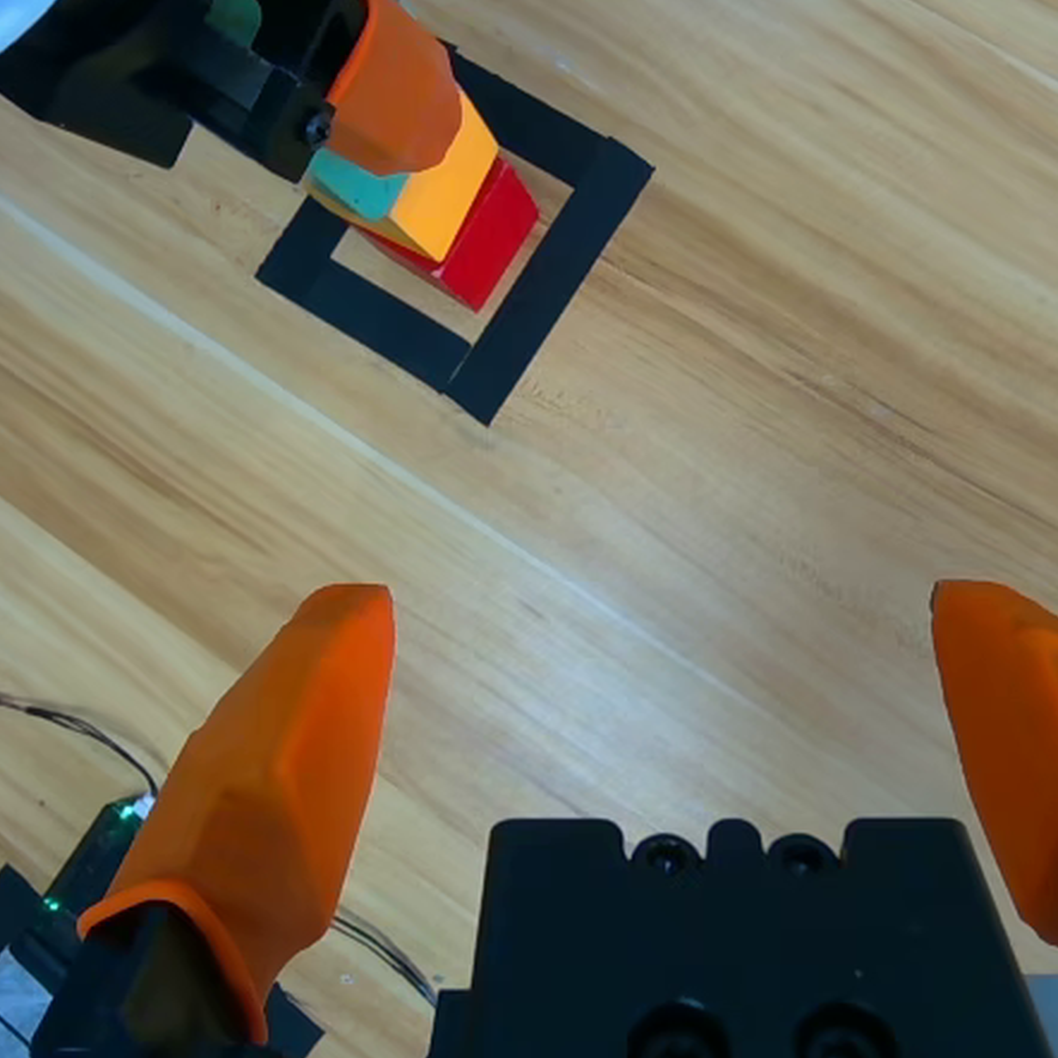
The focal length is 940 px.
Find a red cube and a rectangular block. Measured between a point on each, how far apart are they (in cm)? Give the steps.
Red cube: at (501, 214), depth ≈ 29.0 cm
Rectangular block: at (432, 207), depth ≈ 25.4 cm
Difference in the image plane ≈ 1.8 cm
Depth difference = 29.0 - 25.4 = 3.6 cm
Total distance = sqrt(difference in the image plane^2 + depth difference^2) = sqrt(1.8^2 + 3.6^2) = 4.0 cm
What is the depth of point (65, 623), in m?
0.336
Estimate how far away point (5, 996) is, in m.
0.314
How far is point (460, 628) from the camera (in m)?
0.316
